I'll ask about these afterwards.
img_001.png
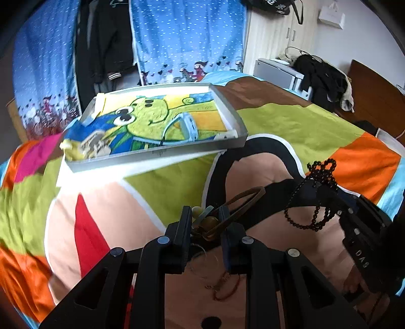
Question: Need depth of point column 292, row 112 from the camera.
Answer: 15.4in

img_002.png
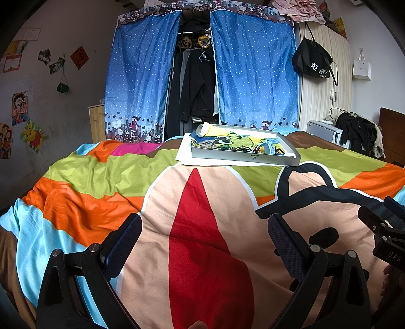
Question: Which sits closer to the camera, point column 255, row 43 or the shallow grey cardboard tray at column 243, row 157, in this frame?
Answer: the shallow grey cardboard tray at column 243, row 157

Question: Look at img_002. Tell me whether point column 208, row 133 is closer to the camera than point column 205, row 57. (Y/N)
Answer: Y

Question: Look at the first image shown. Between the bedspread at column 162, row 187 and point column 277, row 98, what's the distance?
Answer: 17.1in

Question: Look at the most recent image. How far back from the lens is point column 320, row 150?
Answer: 19.7in

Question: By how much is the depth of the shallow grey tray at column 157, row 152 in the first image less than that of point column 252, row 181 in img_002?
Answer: 6.1in

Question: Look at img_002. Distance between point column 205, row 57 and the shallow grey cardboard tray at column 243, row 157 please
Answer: 42.5in

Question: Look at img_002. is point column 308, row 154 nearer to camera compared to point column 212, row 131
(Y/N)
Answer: Y

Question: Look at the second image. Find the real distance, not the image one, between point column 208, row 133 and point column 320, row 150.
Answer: 19.0in

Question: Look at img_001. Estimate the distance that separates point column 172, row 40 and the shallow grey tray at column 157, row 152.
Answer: 32.0in

